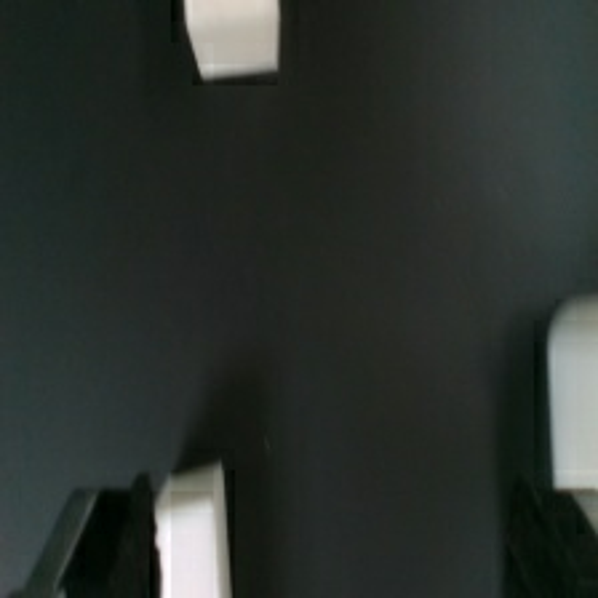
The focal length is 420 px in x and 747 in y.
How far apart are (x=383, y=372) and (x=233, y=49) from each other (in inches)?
3.77

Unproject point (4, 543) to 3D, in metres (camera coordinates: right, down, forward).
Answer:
(-0.118, 0.055, 0.166)

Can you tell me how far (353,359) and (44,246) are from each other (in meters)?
0.127

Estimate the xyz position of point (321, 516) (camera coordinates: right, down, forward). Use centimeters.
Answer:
(0.8, 5.2, 17.6)

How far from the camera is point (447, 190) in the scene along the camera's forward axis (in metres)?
0.182

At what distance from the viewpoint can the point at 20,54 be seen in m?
0.168

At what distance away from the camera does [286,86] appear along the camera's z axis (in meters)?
0.176

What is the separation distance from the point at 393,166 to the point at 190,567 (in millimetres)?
119

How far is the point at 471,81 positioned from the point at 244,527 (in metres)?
0.143

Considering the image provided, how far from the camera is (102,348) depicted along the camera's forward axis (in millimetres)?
169

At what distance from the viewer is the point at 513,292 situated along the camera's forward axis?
0.184 metres

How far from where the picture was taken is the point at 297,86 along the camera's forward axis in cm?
17.6

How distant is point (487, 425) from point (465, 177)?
61 millimetres

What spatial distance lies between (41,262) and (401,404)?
0.491ft

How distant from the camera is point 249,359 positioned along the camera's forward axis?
17.4 cm

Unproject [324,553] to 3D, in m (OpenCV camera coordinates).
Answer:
(0.009, 0.061, 0.176)

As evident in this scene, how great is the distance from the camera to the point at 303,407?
17.6 centimetres

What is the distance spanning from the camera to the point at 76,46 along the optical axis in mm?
169
